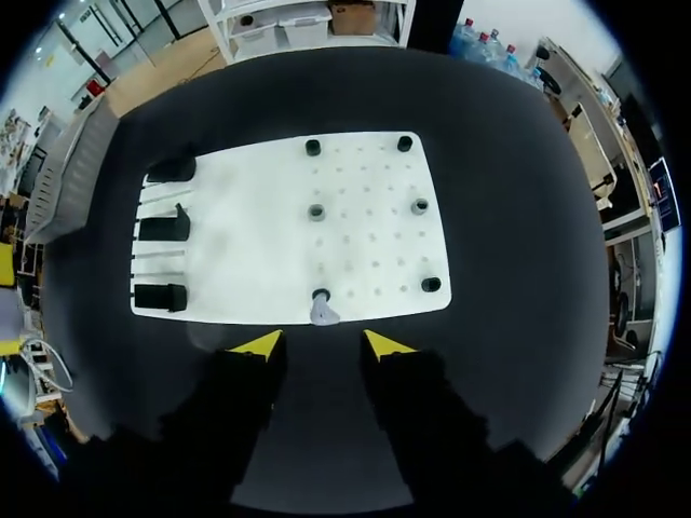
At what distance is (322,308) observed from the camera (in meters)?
0.133

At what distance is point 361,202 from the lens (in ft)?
0.571

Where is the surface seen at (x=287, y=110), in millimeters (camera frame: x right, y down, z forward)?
(-45, -146, 201)

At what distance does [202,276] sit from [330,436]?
0.571ft

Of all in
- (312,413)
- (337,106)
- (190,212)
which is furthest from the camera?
(337,106)

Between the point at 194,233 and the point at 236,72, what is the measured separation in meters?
0.238

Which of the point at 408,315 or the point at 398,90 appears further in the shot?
the point at 398,90

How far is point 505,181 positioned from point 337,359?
23.8cm

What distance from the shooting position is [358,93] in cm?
20.3

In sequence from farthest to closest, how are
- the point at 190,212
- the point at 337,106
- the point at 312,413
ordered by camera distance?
the point at 337,106 > the point at 190,212 > the point at 312,413

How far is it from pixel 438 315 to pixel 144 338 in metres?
0.281

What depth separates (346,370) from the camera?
15.7cm

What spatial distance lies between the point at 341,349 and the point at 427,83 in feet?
1.000

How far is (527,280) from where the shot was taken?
163 mm

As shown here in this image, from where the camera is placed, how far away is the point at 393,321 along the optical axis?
163 millimetres

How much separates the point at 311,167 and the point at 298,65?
0.175 meters

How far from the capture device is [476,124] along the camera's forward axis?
194mm

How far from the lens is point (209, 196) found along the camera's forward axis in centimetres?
17.9

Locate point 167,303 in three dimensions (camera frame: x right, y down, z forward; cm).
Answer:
(-11.9, 3.8, 13.1)

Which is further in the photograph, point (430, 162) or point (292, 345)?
point (430, 162)

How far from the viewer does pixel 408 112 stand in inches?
7.72

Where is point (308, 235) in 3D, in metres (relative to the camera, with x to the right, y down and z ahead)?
(-0.018, -0.012, 0.170)

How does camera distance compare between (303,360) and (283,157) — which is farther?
(283,157)
